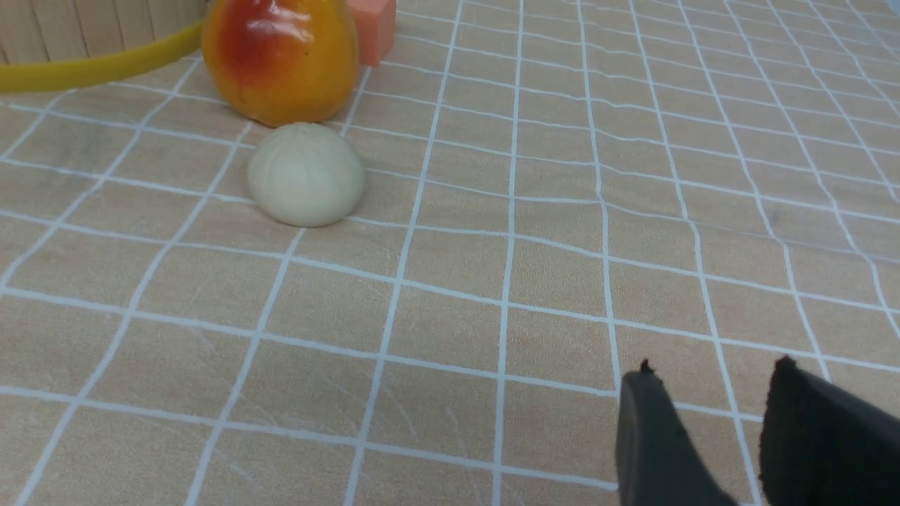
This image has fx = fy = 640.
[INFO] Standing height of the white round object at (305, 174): 1.4 inches.
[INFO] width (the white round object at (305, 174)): 2.0 inches.
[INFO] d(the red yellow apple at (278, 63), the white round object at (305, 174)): 2.8 inches.
